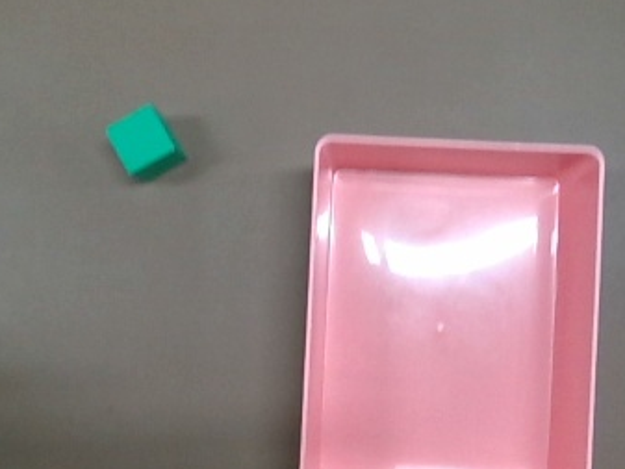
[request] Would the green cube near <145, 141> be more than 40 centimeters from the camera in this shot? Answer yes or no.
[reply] yes
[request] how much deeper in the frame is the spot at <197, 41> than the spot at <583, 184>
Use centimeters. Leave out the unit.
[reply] 10.1
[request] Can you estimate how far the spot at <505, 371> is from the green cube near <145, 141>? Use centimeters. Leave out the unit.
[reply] 40.0
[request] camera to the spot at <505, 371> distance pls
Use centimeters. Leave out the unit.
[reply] 67.4
